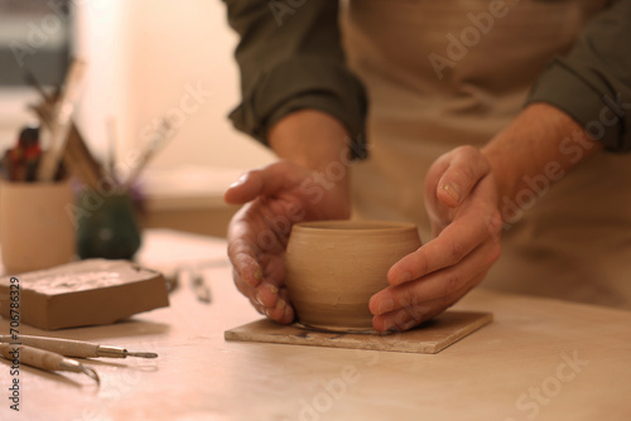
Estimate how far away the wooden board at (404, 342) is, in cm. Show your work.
Edge pixels: (224, 335), (489, 323)
Actual size parallel to the image plane: about 18.4 cm
Size in pixels = sqrt((489 - 224)^2 + (335 - 323)^2) = 265 px
Focal length: about 1570 px
Depth = focal length * actual size / size in pixels = 1570 * 18.4 / 265 = 109.0 cm
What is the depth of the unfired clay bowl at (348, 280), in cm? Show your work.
Edge pixels: (286, 246), (420, 245)
Actual size parallel to the image plane: about 9.4 cm
Size in pixels = sqrt((420 - 286)^2 + (246 - 245)^2) = 134 px
Depth = focal length * actual size / size in pixels = 1570 * 9.4 / 134 = 110.1 cm
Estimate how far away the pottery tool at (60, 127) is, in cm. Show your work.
Edge pixels: (79, 58), (44, 182)
Actual size parallel to the image plane: about 11.8 cm
Size in pixels = sqrt((79 - 44)^2 + (182 - 58)^2) = 129 px
Depth = focal length * actual size / size in pixels = 1570 * 11.8 / 129 = 143.6 cm
